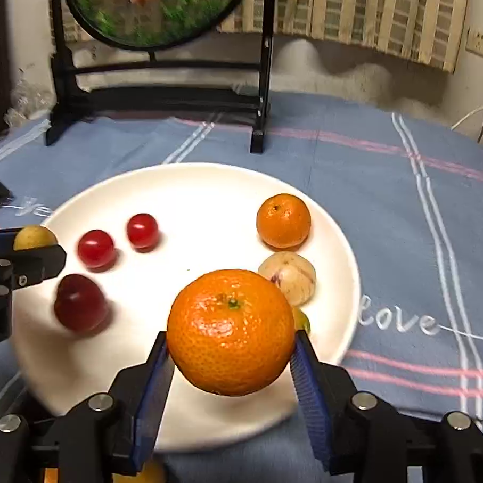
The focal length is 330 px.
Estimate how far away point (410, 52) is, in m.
0.673
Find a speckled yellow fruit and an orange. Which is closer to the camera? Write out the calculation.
Speckled yellow fruit: at (32, 237), depth ≈ 15.0 cm
Orange: at (231, 326), depth ≈ 9.7 cm
Comparison: 9.7 < 15.0
Closer to the camera: orange
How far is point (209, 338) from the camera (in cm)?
9.6
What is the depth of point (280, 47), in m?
0.891
